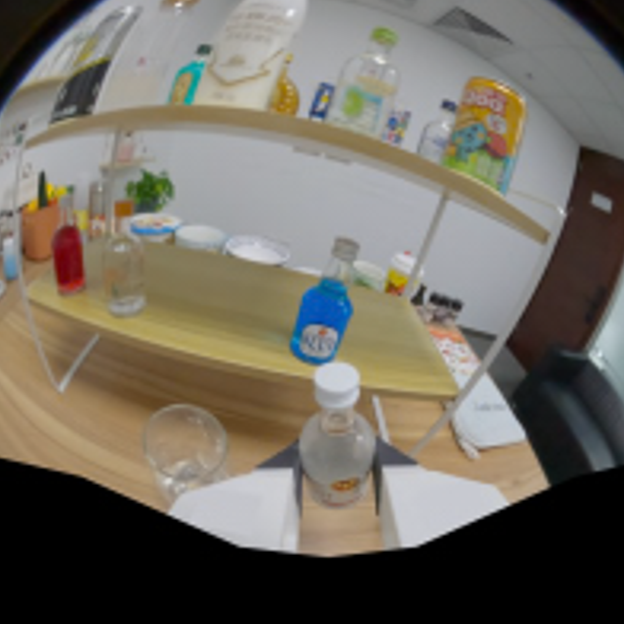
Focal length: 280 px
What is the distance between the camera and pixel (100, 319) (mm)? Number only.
190
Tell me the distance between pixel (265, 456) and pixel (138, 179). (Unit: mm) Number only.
1770
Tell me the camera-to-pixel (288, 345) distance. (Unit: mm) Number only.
236
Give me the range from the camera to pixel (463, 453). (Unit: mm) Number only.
353
